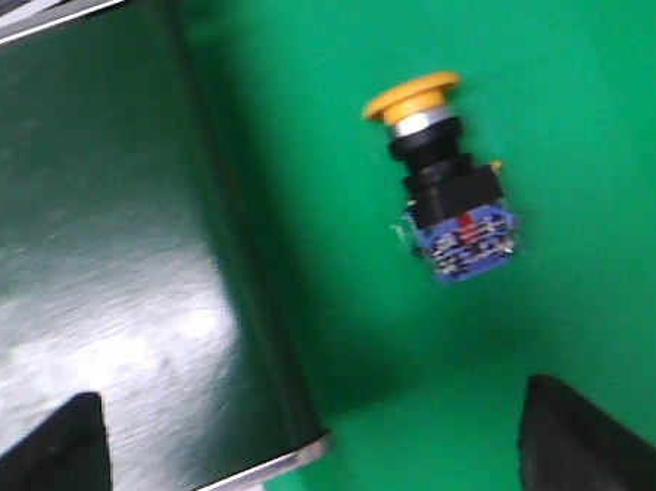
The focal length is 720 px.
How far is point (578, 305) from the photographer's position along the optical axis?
0.300m

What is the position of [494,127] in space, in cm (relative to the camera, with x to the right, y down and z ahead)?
(7.0, -5.0, 30.8)

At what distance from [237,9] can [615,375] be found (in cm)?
21.8

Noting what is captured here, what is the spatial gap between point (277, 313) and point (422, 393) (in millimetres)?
90

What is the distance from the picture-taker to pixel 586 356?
0.298 meters

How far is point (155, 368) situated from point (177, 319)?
16mm

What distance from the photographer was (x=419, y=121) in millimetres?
273

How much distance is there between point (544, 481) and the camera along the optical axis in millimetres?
105

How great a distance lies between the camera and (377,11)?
31.2cm

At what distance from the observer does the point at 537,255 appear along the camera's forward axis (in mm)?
302

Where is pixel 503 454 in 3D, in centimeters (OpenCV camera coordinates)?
(7.0, 8.4, 29.3)

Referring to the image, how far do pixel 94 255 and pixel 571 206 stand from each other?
0.192 m

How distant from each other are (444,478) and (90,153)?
0.183 meters

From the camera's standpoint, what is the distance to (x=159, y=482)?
221 mm

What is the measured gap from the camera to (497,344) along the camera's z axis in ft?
0.976

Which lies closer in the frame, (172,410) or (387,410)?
(172,410)

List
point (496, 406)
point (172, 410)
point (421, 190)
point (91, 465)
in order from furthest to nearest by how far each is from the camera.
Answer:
1. point (496, 406)
2. point (421, 190)
3. point (172, 410)
4. point (91, 465)

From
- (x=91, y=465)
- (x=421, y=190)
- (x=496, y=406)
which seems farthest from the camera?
(x=496, y=406)

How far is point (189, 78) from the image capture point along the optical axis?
0.237 metres

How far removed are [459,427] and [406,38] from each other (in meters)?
0.163

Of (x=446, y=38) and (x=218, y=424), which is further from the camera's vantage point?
(x=446, y=38)

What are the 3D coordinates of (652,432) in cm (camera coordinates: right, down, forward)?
(13.0, 7.5, 29.6)

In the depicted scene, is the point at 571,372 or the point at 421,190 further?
the point at 571,372
